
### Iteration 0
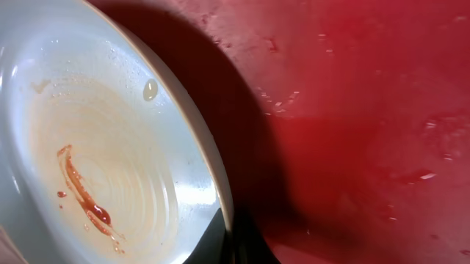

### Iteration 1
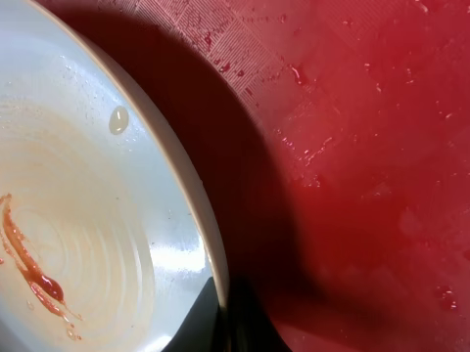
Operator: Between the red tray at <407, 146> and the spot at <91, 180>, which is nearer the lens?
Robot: red tray at <407, 146>
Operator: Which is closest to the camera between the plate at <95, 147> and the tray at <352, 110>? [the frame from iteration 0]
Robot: tray
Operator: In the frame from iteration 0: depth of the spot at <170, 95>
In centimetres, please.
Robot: 8.8
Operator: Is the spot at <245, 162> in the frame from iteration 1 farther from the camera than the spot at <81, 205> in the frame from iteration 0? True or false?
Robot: False.
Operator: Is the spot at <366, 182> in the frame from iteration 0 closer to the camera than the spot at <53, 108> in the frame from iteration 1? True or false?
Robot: True.
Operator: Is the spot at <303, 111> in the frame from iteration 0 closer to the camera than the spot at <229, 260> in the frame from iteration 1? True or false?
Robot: True.
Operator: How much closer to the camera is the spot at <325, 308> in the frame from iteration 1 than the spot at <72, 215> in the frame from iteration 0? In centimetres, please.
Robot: 6.5
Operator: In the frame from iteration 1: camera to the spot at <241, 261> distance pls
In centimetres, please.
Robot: 9.5
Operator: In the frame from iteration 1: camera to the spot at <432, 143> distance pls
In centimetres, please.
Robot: 6.7
